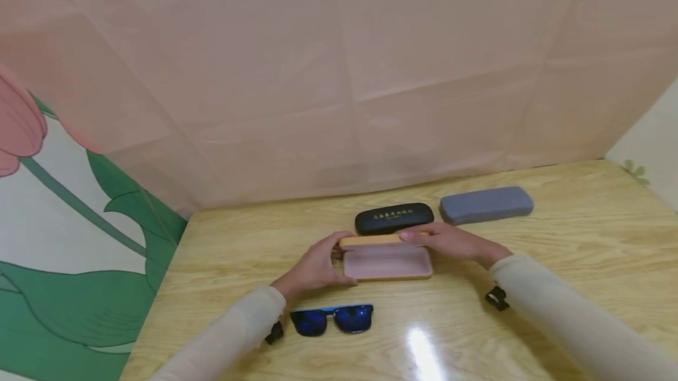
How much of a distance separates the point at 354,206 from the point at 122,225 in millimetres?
483

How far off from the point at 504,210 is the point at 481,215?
0.139ft

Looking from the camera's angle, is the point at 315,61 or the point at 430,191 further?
the point at 430,191

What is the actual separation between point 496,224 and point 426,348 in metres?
0.299

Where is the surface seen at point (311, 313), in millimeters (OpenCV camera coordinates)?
(-47, 236, 481)

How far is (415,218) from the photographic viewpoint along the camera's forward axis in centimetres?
58.4

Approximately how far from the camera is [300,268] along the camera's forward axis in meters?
0.480

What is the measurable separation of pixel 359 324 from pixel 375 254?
0.477 ft

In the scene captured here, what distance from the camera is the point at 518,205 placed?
56.7 centimetres

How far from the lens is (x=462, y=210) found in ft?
1.875

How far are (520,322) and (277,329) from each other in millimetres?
369

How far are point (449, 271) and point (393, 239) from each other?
13.1cm

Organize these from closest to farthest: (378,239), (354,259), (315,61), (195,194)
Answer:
(315,61) < (378,239) < (354,259) < (195,194)

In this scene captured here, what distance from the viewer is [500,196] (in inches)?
22.96

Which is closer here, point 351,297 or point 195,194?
point 351,297

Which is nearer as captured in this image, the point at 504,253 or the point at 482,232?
the point at 504,253

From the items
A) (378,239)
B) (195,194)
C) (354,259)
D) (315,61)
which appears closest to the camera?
(315,61)

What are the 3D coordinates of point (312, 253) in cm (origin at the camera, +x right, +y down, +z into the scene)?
(-4.7, 12.4, 49.7)

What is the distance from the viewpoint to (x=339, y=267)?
0.554 m

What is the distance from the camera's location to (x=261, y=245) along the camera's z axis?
0.627 meters

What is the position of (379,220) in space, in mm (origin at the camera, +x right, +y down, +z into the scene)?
(82, 69, 593)

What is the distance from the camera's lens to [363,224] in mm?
596

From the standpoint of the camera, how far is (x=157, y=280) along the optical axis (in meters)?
0.583
